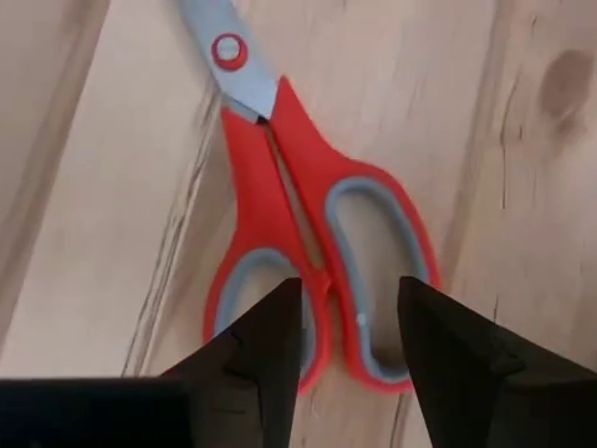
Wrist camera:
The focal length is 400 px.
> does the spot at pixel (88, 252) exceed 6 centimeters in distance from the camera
Yes
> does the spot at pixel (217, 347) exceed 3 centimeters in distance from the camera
Yes
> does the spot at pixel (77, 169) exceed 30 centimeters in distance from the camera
No
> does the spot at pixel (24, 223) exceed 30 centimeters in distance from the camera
No
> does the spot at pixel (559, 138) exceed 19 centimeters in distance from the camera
No
